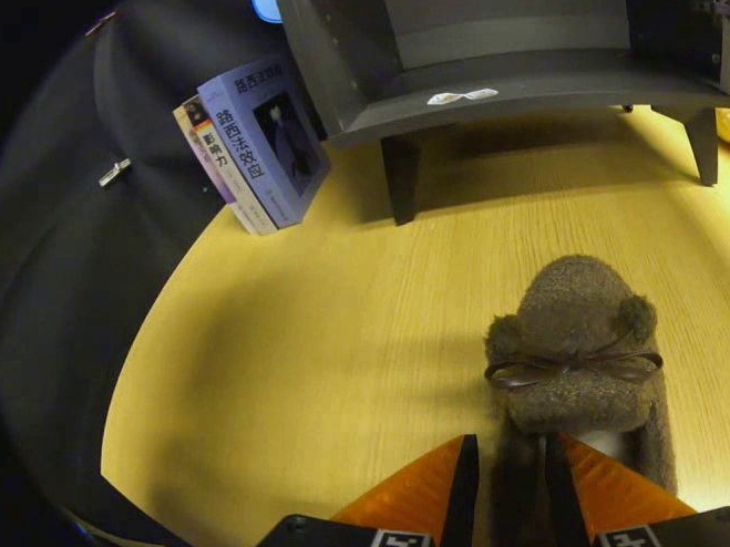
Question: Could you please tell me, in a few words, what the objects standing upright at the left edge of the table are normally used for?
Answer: Reading

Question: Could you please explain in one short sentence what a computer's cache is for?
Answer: A cache keeps frequently used data close at hand so it can be accessed faster.

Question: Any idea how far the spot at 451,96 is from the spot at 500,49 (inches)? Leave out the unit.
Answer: 12.0

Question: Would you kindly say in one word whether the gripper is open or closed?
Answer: Open

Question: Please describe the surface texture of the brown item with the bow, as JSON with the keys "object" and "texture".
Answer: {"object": "brown item with a bow", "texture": "fuzzy"}

